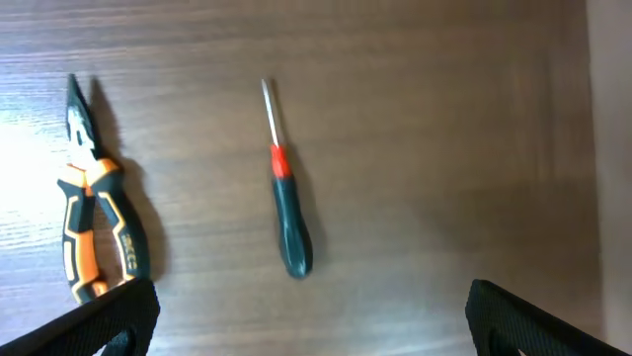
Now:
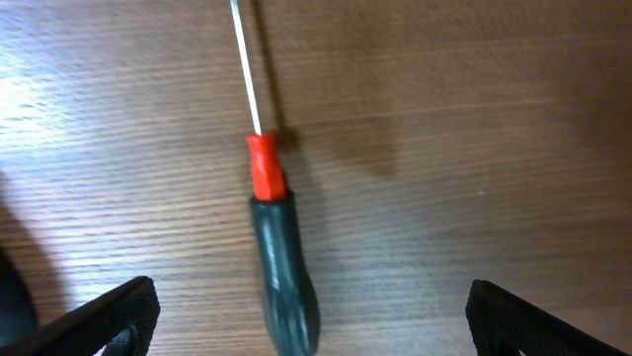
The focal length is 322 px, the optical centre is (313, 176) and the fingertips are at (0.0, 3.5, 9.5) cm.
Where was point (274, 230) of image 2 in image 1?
[284, 193]
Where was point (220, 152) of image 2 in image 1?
[254, 158]
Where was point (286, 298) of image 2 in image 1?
[292, 233]
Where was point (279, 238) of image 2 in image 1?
[288, 198]
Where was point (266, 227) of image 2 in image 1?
[280, 190]
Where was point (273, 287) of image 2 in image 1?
[284, 227]
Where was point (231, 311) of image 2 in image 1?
[260, 253]
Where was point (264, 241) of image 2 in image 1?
[279, 199]
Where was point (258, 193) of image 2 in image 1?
[275, 172]
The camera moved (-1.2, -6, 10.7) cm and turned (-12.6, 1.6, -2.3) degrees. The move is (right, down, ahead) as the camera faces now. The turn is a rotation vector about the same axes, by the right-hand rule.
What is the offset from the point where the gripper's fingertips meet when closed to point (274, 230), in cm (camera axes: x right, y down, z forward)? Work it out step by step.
In image 1: (284, 193)
Lens distortion: small
Without the rotation = (284, 193) rotated by (12.6, -1.6, 2.3) degrees = (275, 120)
Disparity in y = 120 − 230 = -110 px
Pixels from centre = 120 − 176 = -56 px
Depth = (focal length × move down − pixels from centre × move ahead) ÷ disparity = (322 × (-6) − (-56) × 10.7) ÷ (-110) = (-1932 − (-599.2)) ÷ (-110) = -1332.8 ÷ (-110) = 12.1 cm
Right of the camera = (x − centre x) × depth ÷ focal length = (274 − 313) × 12.1 ÷ 322 = -1.5 cm
Down from the camera = (y − centre y) × depth ÷ focal length = (230 − 176) × 12.1 ÷ 322 = 2.0 cm
From the fingertips = (right, down, depth) − fingertips = (-1.5, 2.0, 12.1) − (0.0, 3.5, 9.5) = (-1.5, -1.5, 2.6) cm
Between the fingers? no
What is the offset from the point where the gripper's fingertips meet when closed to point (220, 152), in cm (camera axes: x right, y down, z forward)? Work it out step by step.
In image 1: (254, 158)
Lens distortion: small
Without the rotation = (254, 158) rotated by (12.6, -1.6, 2.3) degrees = (244, 82)
Disparity in y = 82 − 152 = -70 px
Pixels from centre = 82 − 176 = -94 px
Depth = (focal length × move down − pixels from centre × move ahead) ÷ disparity = (322 × (-6) − (-94) × 10.7) ÷ (-70) = (-1932 − (-1005.8)) ÷ (-70) = -926.2 ÷ (-70) = 13.2 cm
Right of the camera = (x − centre x) × depth ÷ focal length = (220 − 313) × 13.2 ÷ 322 = -3.8 cm
Down from the camera = (y − centre y) × depth ÷ focal length = (152 − 176) × 13.2 ÷ 322 = -1.0 cm
From the fingertips = (right, down, depth) − fingertips = (-3.8, -1.0, 13.2) − (0.0, 3.5, 9.5) = (-3.8, -4.5, 3.7) cm
Between the fingers? no
